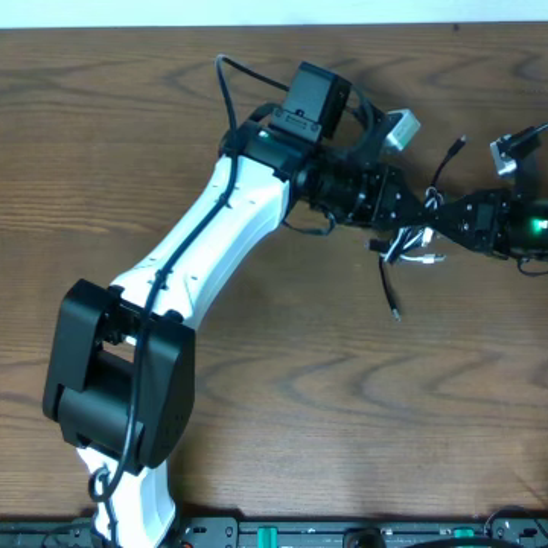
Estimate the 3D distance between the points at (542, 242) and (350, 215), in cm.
19.4
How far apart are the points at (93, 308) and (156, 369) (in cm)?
6.0
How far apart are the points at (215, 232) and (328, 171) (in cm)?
19.7
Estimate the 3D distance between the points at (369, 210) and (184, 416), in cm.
29.4
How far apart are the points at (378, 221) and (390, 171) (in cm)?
5.1
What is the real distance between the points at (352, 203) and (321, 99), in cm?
11.6
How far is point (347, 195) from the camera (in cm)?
70.5
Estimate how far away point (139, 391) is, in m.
0.471
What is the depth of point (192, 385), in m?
0.513
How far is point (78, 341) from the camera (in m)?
0.474
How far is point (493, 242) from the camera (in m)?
0.693
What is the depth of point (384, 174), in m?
0.700
